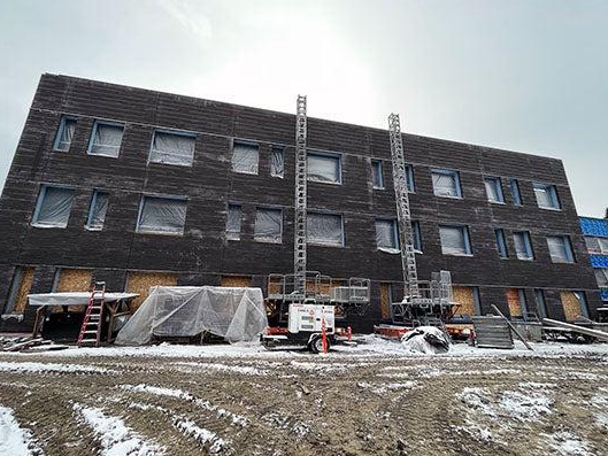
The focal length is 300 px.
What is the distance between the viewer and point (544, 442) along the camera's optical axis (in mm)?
3383

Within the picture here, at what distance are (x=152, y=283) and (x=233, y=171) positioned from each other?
296 inches

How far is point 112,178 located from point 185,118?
5405mm

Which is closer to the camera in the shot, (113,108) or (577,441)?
(577,441)

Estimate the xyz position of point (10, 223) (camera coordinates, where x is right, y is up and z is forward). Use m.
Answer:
(-13.59, 0.22, 13.23)

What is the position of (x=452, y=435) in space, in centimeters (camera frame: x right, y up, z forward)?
(174, -244, 348)

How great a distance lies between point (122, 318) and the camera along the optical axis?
11.8 m

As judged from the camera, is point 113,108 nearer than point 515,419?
No

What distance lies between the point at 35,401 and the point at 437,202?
2103 centimetres

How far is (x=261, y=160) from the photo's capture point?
18.0 m

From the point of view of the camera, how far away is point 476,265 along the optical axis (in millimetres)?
19351

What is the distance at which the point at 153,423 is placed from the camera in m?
3.65

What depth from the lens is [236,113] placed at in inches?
727

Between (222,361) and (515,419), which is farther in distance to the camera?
(222,361)

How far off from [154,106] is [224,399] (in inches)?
691

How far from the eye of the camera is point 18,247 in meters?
13.0

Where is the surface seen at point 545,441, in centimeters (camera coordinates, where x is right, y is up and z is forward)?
(274, -243, 342)

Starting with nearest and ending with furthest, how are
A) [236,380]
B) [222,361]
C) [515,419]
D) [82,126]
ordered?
[515,419], [236,380], [222,361], [82,126]

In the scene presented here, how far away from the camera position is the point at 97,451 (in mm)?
2930

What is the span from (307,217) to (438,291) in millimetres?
8174

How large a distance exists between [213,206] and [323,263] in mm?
6953

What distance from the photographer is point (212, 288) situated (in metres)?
12.1

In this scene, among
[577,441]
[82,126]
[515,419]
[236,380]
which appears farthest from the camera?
[82,126]
